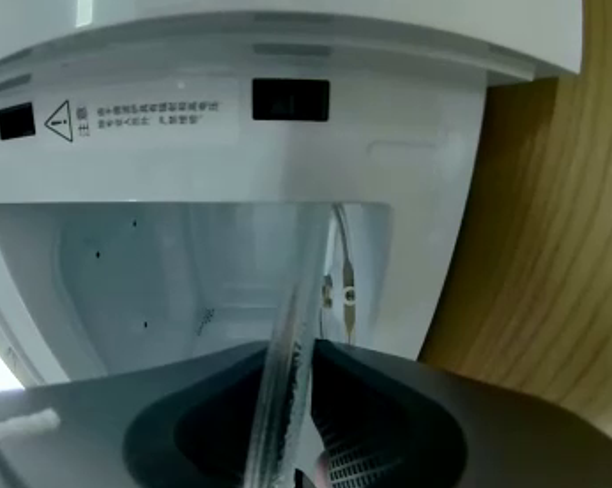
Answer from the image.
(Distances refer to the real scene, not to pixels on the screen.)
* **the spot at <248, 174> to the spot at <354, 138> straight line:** 3 centimetres
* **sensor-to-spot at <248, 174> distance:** 7 centimetres
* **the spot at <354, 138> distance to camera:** 7 centimetres
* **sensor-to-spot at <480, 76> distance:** 6 centimetres
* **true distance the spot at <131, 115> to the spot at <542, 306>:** 15 centimetres
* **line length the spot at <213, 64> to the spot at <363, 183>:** 5 centimetres
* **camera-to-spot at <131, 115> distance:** 6 centimetres
